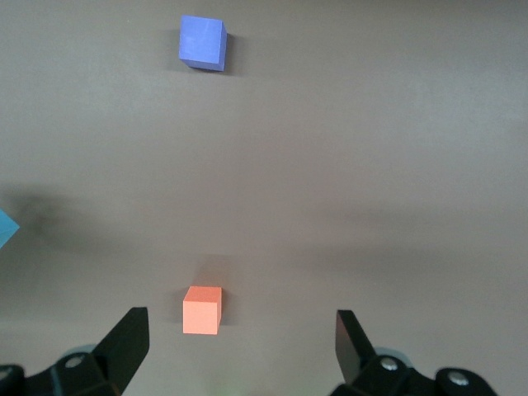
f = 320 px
- Hey, the gripper's getting a bit close to the orange block near (x=202, y=301) — which way should it scoot sideways to back off?
- right
- In this photo, would you say the blue block near (x=202, y=35) is down or up from the orange block near (x=202, y=301)?
- up
- Should the gripper translate right or left in the image frame to increase separation from the blue block near (x=202, y=35)?
- right
